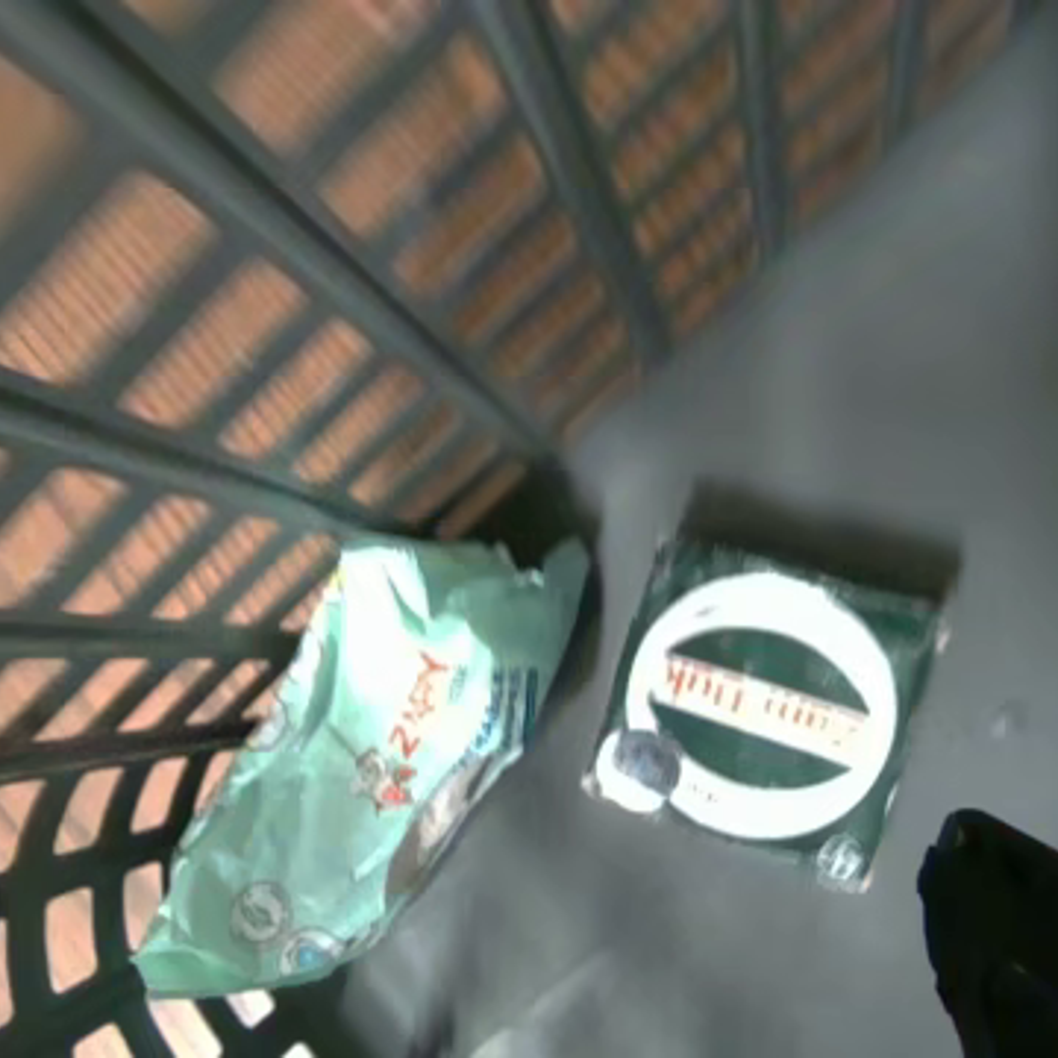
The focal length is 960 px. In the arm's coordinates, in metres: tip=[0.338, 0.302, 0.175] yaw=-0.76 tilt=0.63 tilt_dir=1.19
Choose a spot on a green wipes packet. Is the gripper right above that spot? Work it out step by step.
Green wipes packet: at (386, 745)
Spot straight below the gripper: (588, 744)
Gap right in the image ≈ -0.041 m
Gap up in the image ≈ 0.001 m
Image right, in the arm's axes = (cos(yaw), sin(yaw)) = (cos(-0.76), sin(-0.76)) = (0.725, -0.689)
Image up, in the arm's axes = (-sin(yaw), cos(yaw)) = (0.689, 0.725)
Move = gap right × image right + gap up × image up = -0.041 × (0.725, -0.689) + 0.001 × (0.689, 0.725) = (-0.029, 0.029) m
New position = tip + move = (0.338, 0.302) + (-0.029, 0.029) = (0.309, 0.331) m
Length of the move = √((-0.029)² + 0.029²) = 0.041 m
Lined up (within 0.02 m)? 0.041 ≥ 0.02, so no
